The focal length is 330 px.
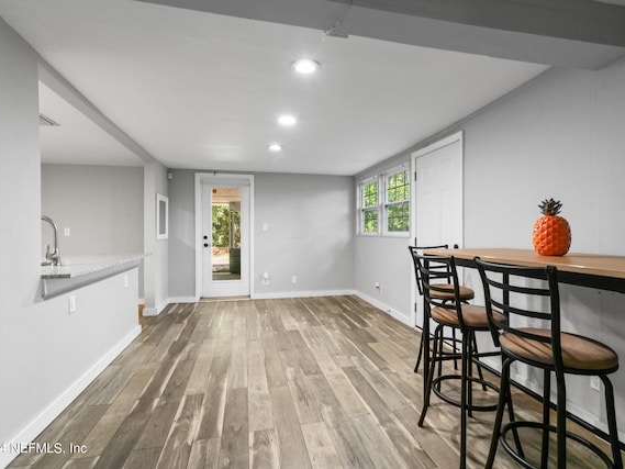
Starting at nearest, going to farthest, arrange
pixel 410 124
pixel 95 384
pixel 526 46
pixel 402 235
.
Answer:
pixel 526 46 → pixel 95 384 → pixel 410 124 → pixel 402 235

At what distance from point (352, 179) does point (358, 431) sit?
4.75 m

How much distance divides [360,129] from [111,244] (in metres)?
4.16

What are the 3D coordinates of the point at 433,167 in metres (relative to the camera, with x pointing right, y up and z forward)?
(1.31, 0.72, 3.51)

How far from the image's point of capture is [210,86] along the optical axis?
7.70 feet

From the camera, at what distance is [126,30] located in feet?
5.54

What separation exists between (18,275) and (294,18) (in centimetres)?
187

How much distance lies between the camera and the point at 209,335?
3686 millimetres

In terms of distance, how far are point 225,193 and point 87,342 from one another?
3.49 m

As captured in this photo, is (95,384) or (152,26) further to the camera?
(95,384)

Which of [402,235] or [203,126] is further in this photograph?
[402,235]

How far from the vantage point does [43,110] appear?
2784 mm

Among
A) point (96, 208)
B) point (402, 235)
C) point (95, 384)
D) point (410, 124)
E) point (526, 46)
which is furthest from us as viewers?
point (96, 208)

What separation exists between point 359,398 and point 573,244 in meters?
1.70

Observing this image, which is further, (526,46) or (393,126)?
(393,126)

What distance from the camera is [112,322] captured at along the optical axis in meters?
3.06

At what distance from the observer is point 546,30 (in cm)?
153

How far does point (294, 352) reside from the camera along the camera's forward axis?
10.3 feet

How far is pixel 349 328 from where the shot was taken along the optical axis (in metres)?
3.90

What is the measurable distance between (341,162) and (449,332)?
2.76 metres

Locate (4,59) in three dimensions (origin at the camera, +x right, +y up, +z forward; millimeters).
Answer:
(-1511, 858, 1629)

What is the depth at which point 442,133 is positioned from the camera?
3355 mm

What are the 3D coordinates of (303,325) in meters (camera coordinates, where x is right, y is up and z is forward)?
(-0.11, -1.13, 4.04)
